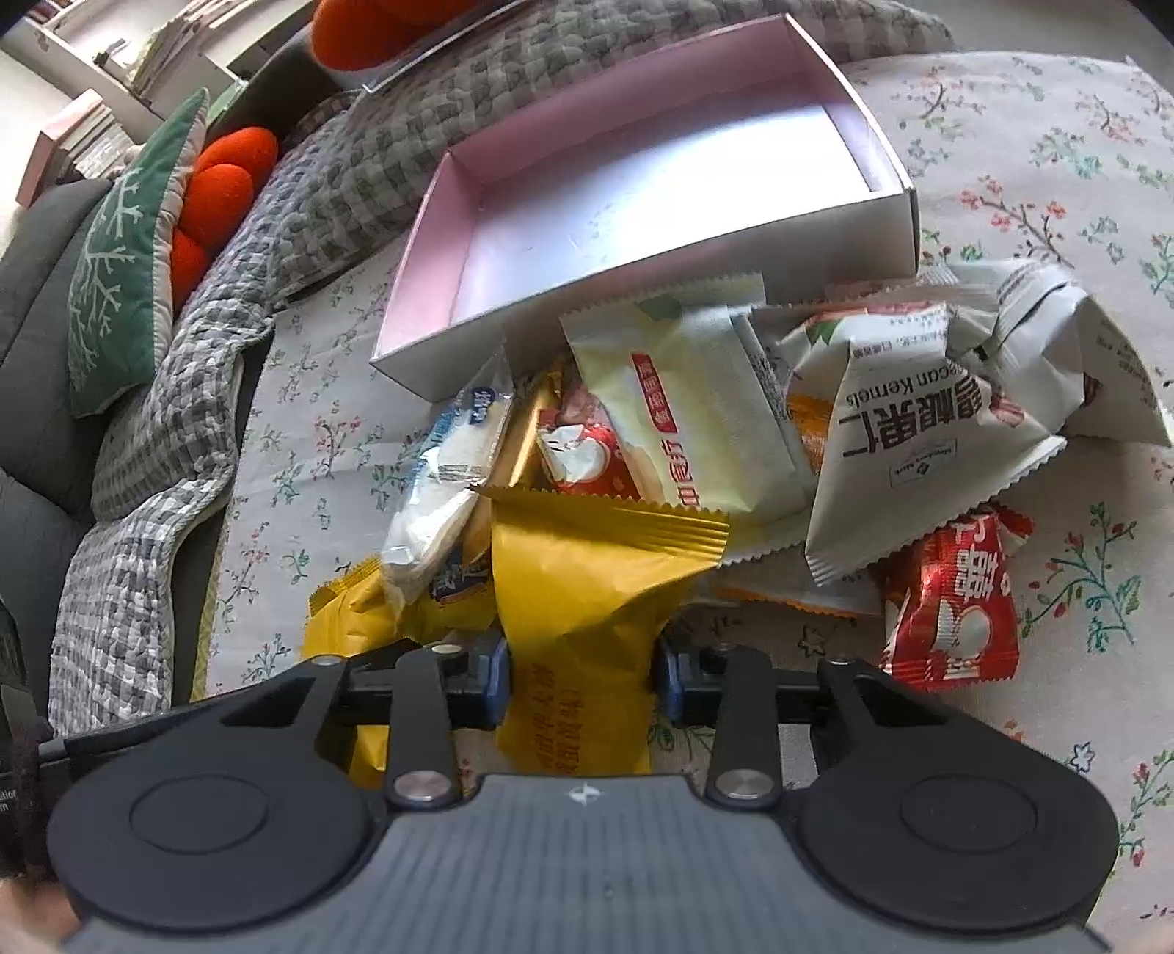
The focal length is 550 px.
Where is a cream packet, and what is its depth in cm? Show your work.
Location: (670, 369)
Edge pixels: (623, 452), (766, 395)
Size in the image = √((766 - 623)² + (452 - 395)²) = 154 px
True size ≈ 4.4 cm
Distance = focal length · true size / size in the image = 550 · 4.4 / 154 = 15.7 cm
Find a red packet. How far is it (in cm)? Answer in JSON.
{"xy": [952, 624], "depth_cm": 10.8}
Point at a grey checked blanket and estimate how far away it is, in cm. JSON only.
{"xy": [352, 183], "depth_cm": 36.8}
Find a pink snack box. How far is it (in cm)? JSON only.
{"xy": [727, 150], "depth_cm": 25.0}
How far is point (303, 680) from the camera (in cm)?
8.1
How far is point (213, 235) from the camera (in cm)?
51.5
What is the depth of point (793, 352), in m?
0.141
